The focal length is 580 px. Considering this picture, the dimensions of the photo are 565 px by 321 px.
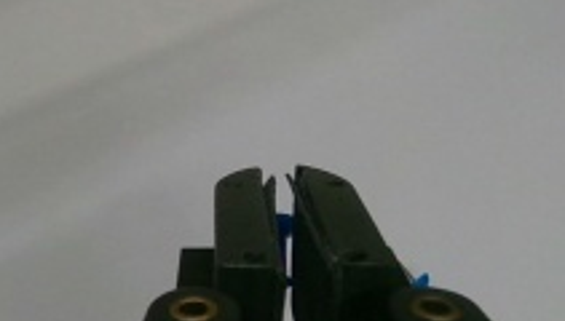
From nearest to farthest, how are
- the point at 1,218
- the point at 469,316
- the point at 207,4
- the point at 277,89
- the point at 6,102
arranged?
the point at 469,316 < the point at 1,218 < the point at 6,102 < the point at 277,89 < the point at 207,4

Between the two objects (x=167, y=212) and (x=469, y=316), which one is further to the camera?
(x=167, y=212)

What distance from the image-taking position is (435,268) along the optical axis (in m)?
0.181

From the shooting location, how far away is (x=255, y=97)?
0.690 feet

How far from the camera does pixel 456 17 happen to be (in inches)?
10.14

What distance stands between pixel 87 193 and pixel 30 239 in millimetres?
22

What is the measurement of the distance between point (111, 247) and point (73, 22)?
9.9 centimetres

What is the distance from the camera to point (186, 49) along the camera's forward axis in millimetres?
219

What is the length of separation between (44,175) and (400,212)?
0.373 feet

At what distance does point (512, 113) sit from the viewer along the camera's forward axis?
228 mm

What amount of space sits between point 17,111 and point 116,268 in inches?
2.72

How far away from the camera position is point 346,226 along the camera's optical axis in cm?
8.9

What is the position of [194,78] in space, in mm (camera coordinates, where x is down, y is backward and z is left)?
(-30, -211, 33)

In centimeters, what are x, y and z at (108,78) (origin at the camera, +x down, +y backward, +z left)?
(-2.9, -20.4, 6.3)

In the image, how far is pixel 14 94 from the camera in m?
0.192

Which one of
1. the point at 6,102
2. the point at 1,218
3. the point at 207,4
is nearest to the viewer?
the point at 1,218

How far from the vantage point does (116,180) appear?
179 mm

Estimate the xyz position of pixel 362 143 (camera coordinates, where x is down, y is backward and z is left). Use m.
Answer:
(-0.006, -0.206, -0.027)

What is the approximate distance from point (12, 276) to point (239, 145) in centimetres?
8.3

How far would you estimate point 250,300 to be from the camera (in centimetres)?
8.0

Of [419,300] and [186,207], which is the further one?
[186,207]

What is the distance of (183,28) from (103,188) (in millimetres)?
80

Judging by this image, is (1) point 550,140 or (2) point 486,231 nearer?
(2) point 486,231
